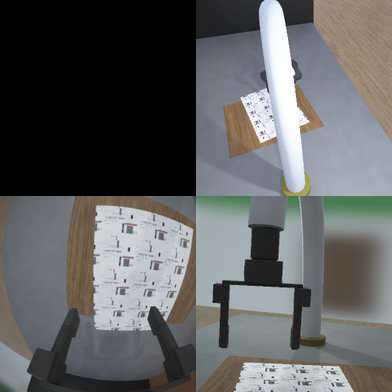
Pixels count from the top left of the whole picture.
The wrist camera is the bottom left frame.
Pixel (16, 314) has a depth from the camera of 31 cm.
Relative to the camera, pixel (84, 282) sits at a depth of 21 cm.
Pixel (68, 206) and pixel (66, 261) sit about 11 cm from each other.
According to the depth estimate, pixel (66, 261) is 19 cm from the camera.
